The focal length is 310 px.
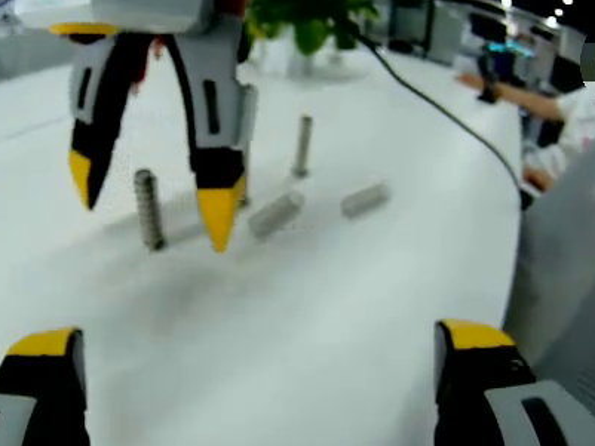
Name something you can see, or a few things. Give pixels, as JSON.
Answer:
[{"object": "person", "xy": [577, 110]}]

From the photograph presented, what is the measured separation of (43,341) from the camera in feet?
0.238

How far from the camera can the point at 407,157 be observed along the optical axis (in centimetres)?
37.7

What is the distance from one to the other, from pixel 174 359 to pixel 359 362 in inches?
3.80

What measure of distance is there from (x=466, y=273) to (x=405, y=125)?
13.13 inches

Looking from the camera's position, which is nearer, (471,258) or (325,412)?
(325,412)

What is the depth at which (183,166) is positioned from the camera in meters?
0.293

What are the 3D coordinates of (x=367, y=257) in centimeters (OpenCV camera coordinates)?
(5.1, 2.5, 22.5)

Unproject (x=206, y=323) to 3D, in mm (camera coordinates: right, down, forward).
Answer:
(-48, 57, 164)

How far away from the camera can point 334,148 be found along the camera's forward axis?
1.203 ft

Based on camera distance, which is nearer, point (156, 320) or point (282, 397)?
point (282, 397)

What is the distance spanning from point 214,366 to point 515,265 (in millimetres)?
257

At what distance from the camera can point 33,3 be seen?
0.186ft

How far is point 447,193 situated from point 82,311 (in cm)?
34.3

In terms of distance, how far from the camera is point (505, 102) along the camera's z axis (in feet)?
3.085

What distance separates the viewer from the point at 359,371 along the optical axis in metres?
0.154

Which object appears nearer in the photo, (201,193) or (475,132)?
(201,193)

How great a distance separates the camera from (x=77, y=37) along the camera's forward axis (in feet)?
0.271
